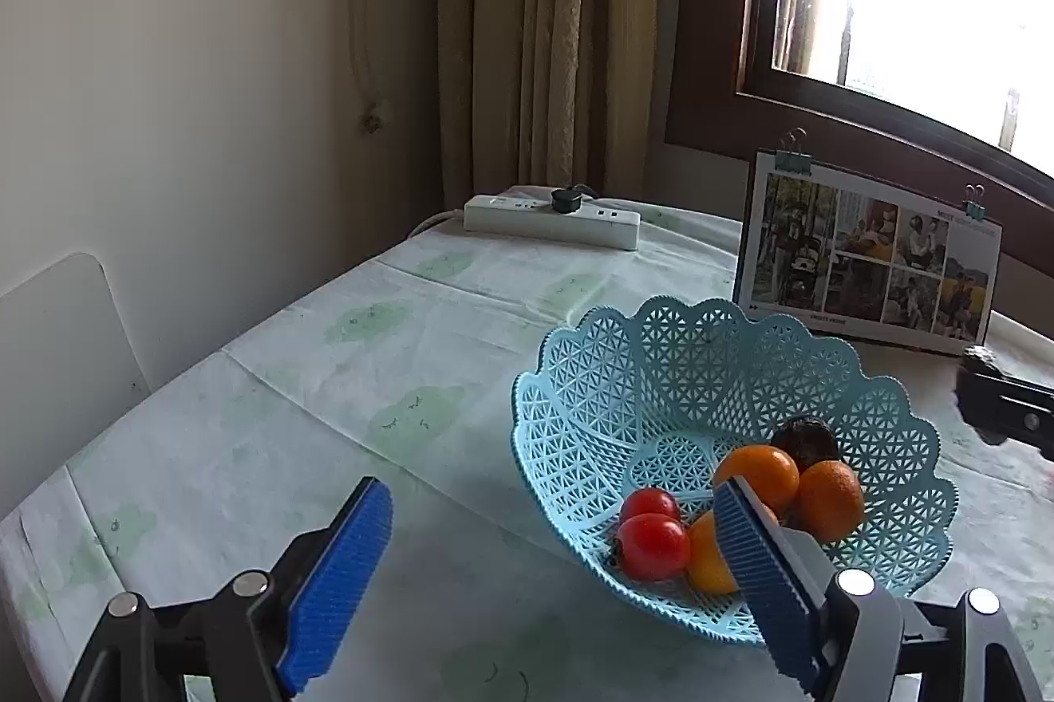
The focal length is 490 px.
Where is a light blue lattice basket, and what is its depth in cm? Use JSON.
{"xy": [644, 399], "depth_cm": 27.5}
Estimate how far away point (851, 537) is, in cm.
19.3
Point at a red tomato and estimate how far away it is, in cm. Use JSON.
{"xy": [653, 539], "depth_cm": 16.8}
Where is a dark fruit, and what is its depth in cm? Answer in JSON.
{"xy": [808, 439], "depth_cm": 22.6}
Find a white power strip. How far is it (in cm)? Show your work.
Pixel: (511, 215)
Opposite edges: (464, 208), (639, 228)
Span in the image = √((639 - 464)² + (228 - 208)²) = 176 px
Actual span ≈ 18.4 cm
Depth = focal length × actual span / span in the image = 490 × 18.4 / 176 = 51.2 cm
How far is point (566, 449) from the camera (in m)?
0.227
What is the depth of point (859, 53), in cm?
71.1
